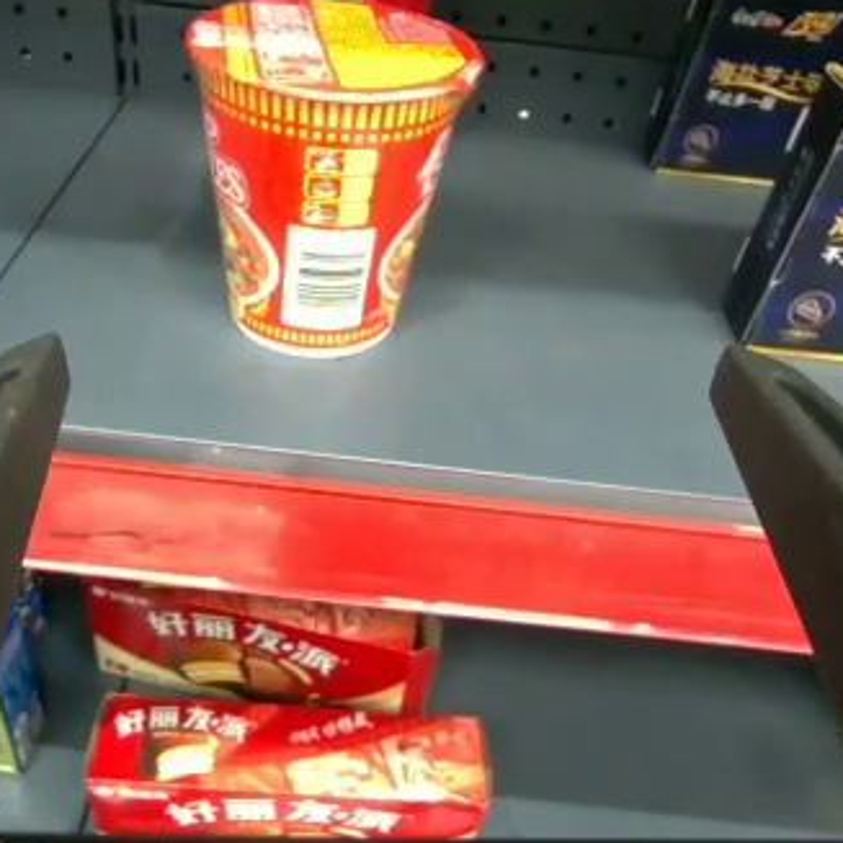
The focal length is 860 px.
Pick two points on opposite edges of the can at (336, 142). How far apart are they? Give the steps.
Physical span: about 12.8 cm
Edges: (336, 1), (336, 357)
Span in pixels = 357 - 1 = 356 px
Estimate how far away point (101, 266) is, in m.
0.363
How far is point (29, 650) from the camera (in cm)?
60.0
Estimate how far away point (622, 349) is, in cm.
34.7
